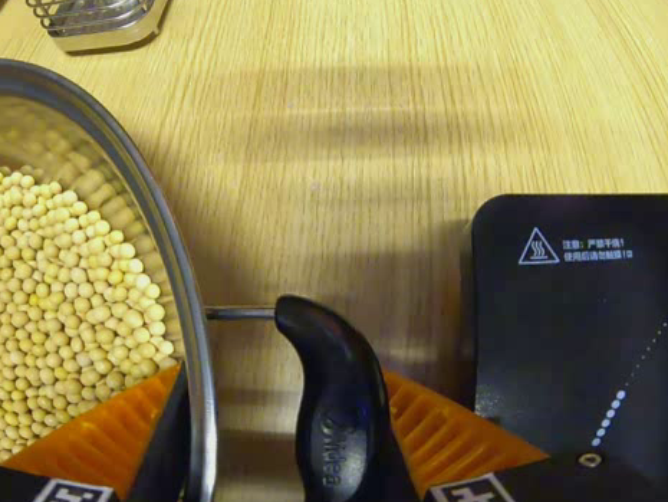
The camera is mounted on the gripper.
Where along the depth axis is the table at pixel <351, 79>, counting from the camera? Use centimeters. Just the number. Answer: 21.6
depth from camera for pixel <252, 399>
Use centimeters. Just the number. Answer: 17.2
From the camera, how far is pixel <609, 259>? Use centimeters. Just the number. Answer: 13.3
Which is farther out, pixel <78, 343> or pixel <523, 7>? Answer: pixel <523, 7>
